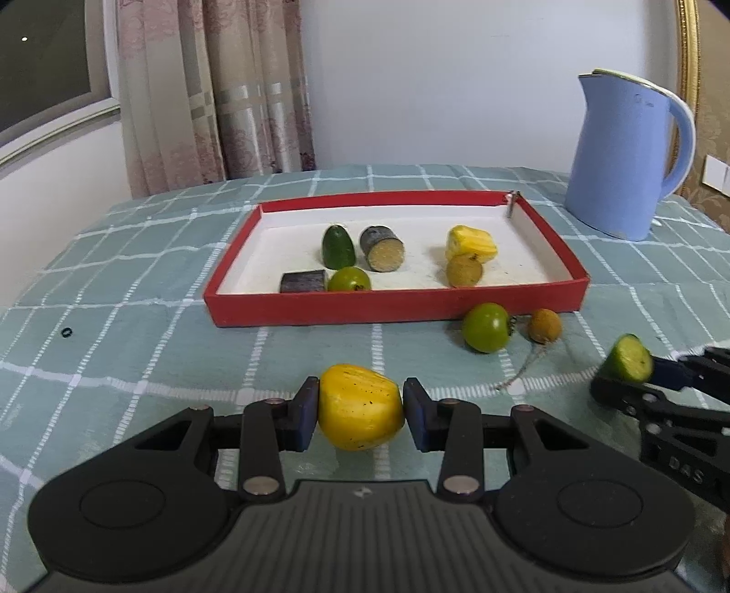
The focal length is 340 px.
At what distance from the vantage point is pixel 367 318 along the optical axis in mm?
257

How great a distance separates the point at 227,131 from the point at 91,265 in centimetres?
58.3

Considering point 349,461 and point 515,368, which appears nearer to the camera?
point 349,461

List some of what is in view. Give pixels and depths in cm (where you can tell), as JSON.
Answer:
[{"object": "green tomato", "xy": [486, 327], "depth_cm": 22.0}, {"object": "longan", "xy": [544, 325], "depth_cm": 22.6}, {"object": "red tray", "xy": [393, 308], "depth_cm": 24.8}, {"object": "blue kettle", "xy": [628, 158], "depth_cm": 31.4}, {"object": "small black ring", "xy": [67, 332]}]

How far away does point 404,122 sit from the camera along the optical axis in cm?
110.7

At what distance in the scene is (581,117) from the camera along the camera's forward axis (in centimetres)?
91.5

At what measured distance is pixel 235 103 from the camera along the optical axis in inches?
29.26

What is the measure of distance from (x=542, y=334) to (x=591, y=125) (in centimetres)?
34.1

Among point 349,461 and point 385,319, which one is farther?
point 385,319

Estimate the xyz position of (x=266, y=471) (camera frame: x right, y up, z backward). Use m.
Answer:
(-0.020, -0.036, -0.064)

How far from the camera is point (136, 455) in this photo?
0.06 metres

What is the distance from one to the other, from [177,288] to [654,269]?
0.56 metres

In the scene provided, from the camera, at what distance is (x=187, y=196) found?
55.0 cm

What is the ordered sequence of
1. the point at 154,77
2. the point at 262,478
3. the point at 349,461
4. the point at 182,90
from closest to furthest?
1. the point at 262,478
2. the point at 349,461
3. the point at 154,77
4. the point at 182,90

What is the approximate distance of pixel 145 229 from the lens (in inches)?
17.69

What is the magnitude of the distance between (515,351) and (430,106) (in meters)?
1.10

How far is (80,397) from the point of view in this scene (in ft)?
0.67

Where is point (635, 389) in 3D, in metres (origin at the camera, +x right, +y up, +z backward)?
(0.153, -0.048, -0.141)
